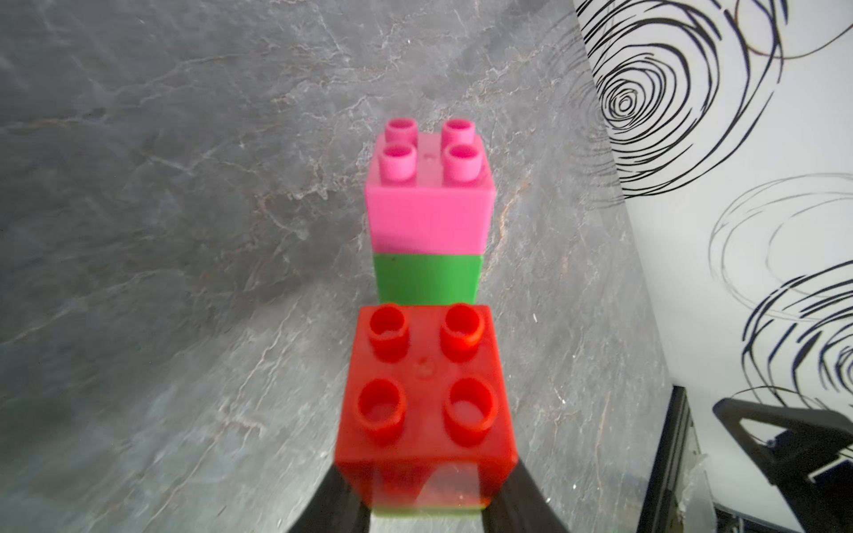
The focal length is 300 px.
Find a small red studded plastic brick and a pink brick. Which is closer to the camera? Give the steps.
Small red studded plastic brick: at (424, 450), depth ≈ 5.3 cm
Pink brick: at (428, 213), depth ≈ 7.5 cm
Depths: 5.3 < 7.5
Closer to the camera: small red studded plastic brick
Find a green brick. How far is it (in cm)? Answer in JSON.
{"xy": [416, 280], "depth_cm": 9.1}
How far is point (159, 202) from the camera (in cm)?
11.9
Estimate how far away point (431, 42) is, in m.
0.230
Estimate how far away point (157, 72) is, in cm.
12.3
